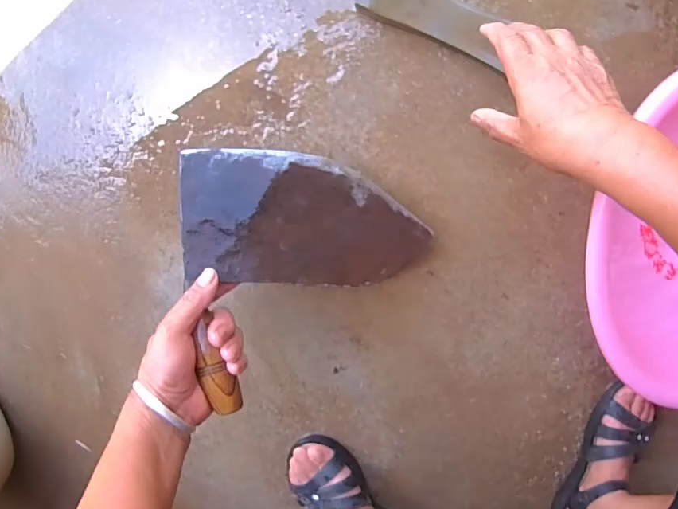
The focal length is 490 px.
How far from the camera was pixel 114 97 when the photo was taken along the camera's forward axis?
18.48 inches

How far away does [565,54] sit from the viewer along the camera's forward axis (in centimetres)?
30.3

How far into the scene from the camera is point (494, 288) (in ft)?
1.654

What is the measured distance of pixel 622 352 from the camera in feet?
1.281

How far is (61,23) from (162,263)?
1.000ft

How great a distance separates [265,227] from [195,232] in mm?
61

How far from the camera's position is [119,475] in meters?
0.305

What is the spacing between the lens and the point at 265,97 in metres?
0.462

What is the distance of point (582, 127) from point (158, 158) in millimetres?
405

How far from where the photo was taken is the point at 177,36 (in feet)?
1.476

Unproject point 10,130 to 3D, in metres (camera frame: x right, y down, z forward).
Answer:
(-0.403, -0.146, 0.479)

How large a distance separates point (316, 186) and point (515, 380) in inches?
12.73

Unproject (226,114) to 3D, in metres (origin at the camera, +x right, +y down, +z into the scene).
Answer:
(-0.116, -0.139, 0.469)

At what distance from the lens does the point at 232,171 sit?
0.411 m

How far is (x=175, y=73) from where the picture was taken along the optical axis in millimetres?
461

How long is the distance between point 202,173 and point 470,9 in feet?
0.942

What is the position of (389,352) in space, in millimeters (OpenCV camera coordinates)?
(55, 110, 535)

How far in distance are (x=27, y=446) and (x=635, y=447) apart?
0.870 m
